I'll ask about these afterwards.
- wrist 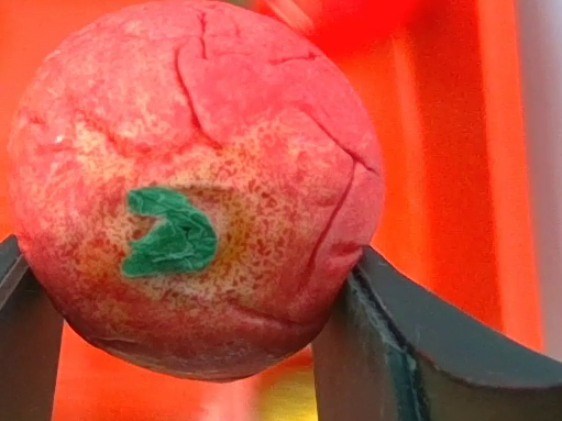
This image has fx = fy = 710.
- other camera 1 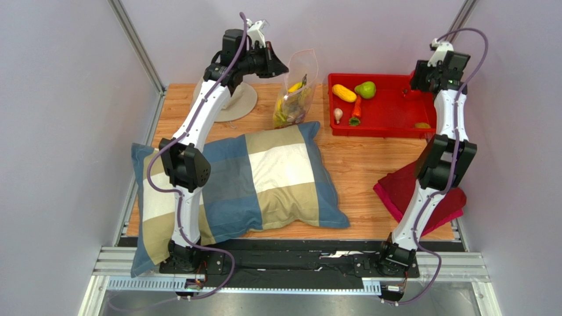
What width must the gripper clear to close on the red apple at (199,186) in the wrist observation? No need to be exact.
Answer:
Around 0.06 m
